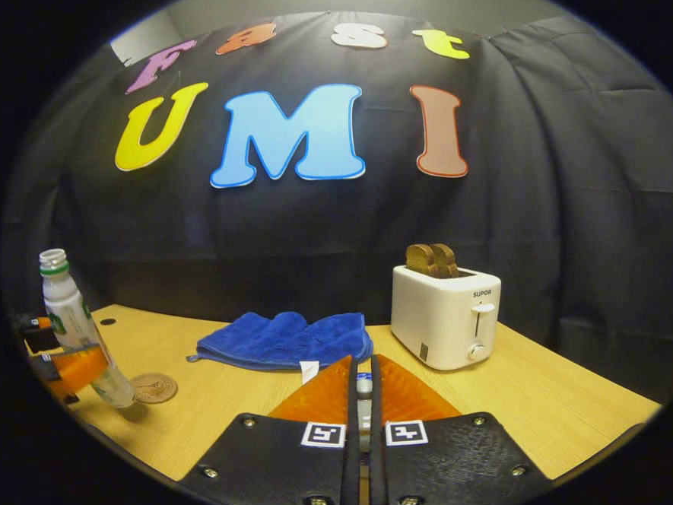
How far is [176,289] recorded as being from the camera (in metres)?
0.537

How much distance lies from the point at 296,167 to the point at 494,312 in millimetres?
502

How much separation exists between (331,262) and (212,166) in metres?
0.391

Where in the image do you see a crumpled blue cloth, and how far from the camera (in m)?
[283,339], 0.393 m

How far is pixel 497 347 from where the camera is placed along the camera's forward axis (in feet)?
1.131

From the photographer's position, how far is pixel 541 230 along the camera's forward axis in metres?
0.437

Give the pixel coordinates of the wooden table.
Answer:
(553, 407)

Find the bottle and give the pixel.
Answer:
(68,316)

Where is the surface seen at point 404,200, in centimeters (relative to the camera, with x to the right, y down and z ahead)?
(15.5, -13.7, 53.1)

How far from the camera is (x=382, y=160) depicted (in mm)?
515

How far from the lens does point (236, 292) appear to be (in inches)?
21.22

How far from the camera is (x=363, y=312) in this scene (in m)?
0.555

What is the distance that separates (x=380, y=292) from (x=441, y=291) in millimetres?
250

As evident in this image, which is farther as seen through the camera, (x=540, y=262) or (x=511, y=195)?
(x=511, y=195)

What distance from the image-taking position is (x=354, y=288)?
0.547 meters

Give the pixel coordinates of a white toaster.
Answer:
(445, 317)

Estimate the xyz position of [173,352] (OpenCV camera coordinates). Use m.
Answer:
(-0.330, 0.222, 0.361)

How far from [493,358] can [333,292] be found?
0.373 metres

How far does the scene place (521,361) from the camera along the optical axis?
277 mm

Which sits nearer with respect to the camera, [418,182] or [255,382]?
[255,382]

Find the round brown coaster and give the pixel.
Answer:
(154, 388)
